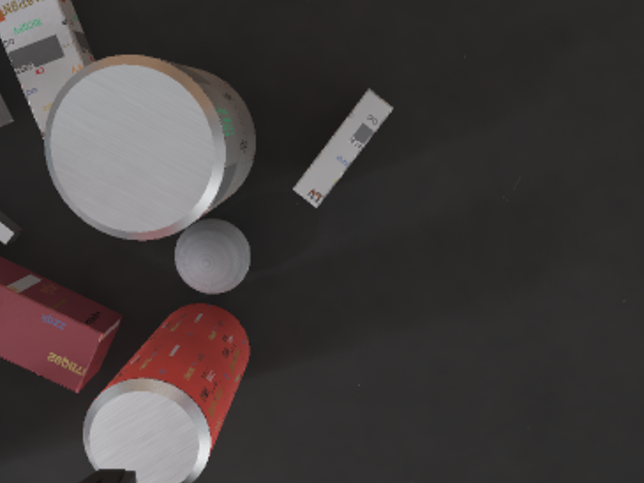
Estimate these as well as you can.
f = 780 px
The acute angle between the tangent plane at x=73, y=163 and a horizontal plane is 0°.
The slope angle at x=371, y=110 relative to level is 0°.
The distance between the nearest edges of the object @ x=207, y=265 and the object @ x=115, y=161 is 0.4 centimeters.
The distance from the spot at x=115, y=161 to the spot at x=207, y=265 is 9.3 centimeters.
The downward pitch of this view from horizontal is 80°.
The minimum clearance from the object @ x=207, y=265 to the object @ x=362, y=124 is 4.2 centimeters.
